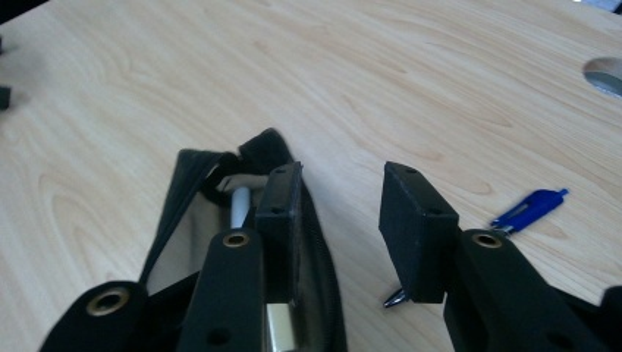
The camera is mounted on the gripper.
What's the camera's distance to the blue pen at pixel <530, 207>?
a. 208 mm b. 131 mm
a
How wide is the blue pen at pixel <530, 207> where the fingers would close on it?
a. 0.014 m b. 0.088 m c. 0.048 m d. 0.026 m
a
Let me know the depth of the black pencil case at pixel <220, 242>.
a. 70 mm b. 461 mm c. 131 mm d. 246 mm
a
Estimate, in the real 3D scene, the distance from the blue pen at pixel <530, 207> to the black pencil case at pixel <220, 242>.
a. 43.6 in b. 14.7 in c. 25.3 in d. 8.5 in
d
